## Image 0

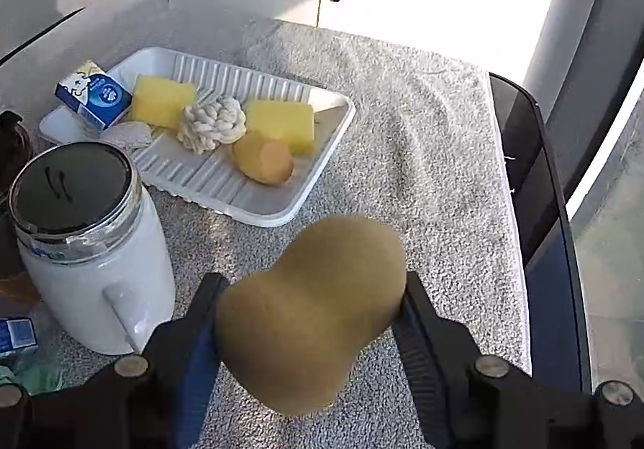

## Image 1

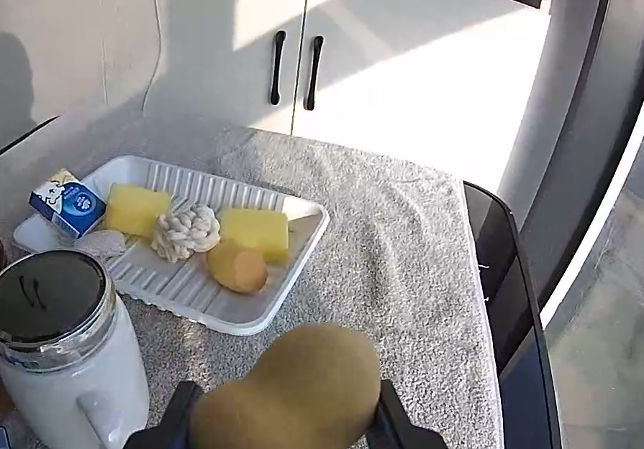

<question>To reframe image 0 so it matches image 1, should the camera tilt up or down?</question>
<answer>up</answer>
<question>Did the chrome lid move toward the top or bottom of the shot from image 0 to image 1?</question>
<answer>bottom</answer>
